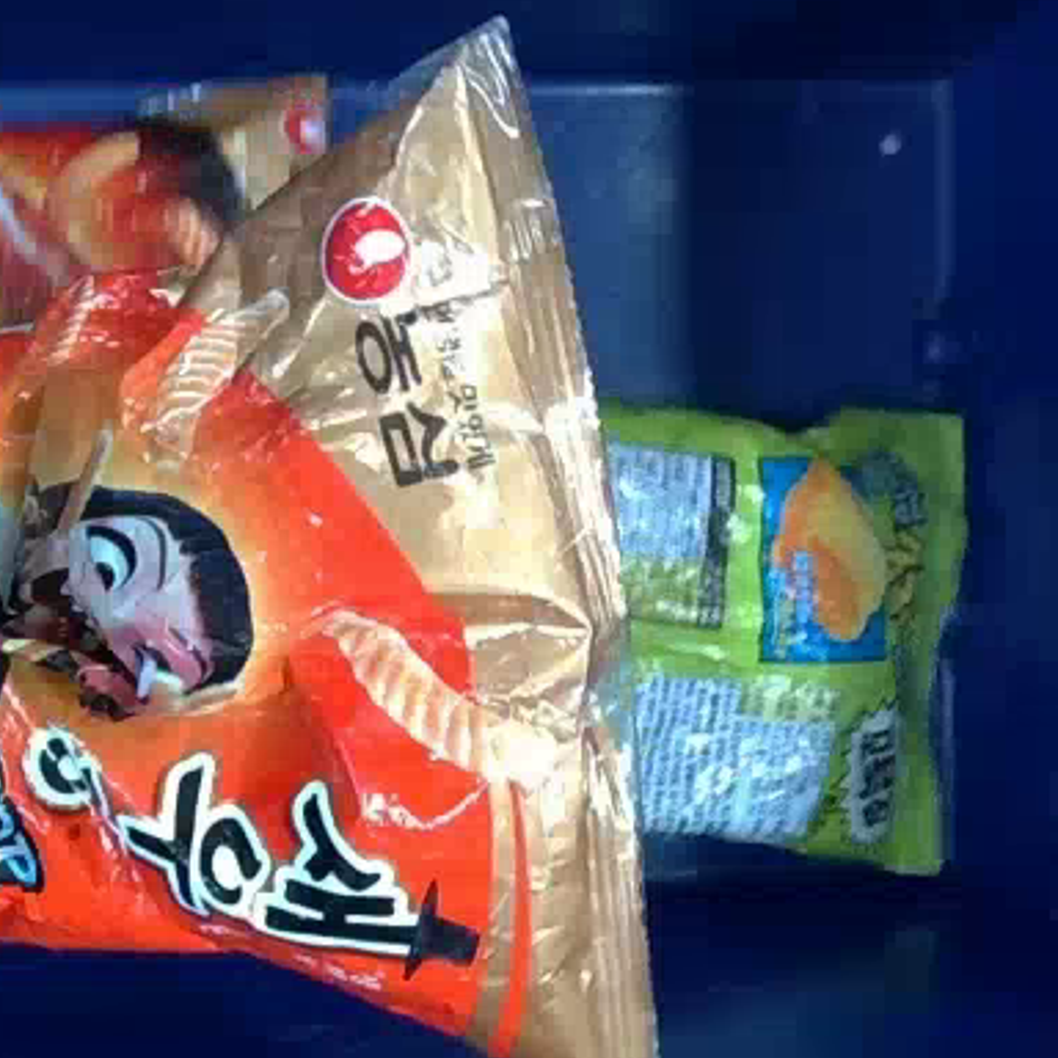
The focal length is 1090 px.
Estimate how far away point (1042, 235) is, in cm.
36.2
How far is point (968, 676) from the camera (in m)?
0.408
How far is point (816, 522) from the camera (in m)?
0.355
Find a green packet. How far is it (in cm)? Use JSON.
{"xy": [792, 557], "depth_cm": 35.4}
